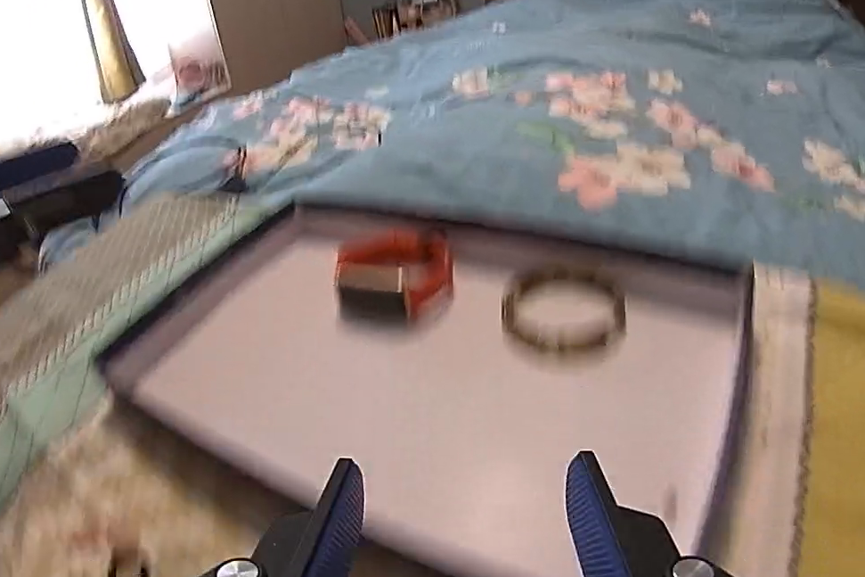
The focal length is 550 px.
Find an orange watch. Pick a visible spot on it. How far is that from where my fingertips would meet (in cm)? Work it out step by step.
Where the fingertips would meet: at (465, 488), depth ≈ 12.9 cm
Orange watch: at (392, 276), depth ≈ 27.9 cm
Ahead = object depth - fingertip depth = 27.9 - 12.9 = 15.0 cm
Right of the fingertips ≈ -3.7 cm
Down from the fingertips ≈ -6.7 cm
Distance = √(ahead² + right² + down²) = √(15.0² + (-3.7)² + (-6.7)²) = 16.8 cm
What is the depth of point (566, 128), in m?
0.586
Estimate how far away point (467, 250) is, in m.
0.315
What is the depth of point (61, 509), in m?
0.210
